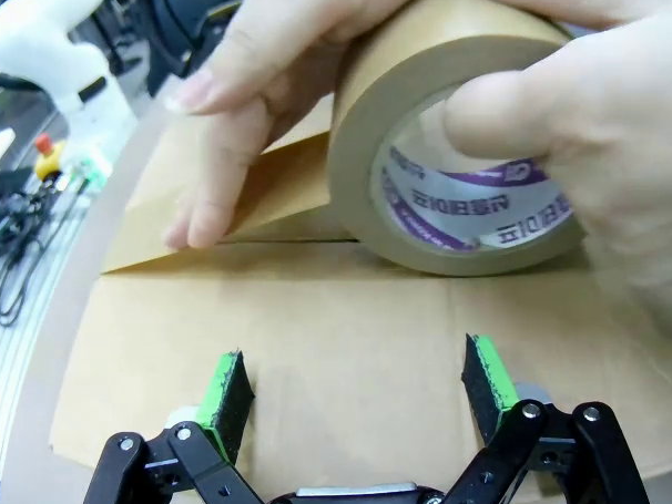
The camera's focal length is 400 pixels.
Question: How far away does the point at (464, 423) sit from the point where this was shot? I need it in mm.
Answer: 131

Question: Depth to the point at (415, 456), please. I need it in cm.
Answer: 13

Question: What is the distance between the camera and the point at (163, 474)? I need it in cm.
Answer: 9

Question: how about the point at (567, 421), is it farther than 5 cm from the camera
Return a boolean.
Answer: true

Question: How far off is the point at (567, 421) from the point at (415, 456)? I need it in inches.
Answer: 2

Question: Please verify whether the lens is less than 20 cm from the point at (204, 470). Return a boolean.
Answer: true

